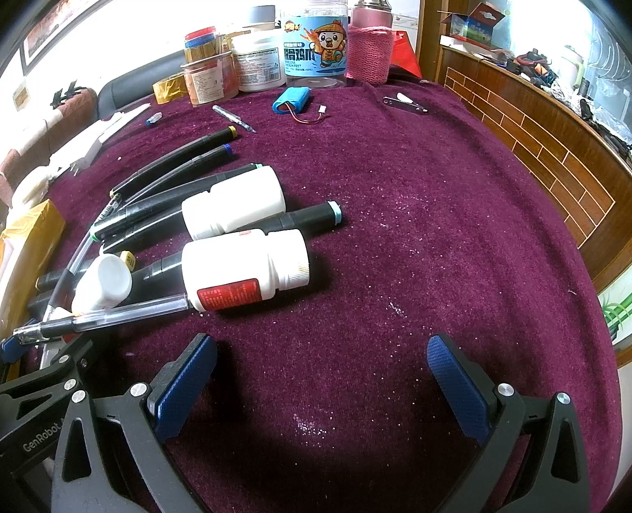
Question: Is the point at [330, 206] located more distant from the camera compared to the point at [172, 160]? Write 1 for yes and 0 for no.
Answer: 0

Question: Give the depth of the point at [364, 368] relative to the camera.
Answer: 104 mm or so.

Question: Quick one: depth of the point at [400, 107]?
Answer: 276 mm, roughly.

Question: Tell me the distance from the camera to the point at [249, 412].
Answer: Roughly 92 mm from the viewpoint.

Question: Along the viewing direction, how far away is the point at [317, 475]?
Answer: The depth is 75 mm.

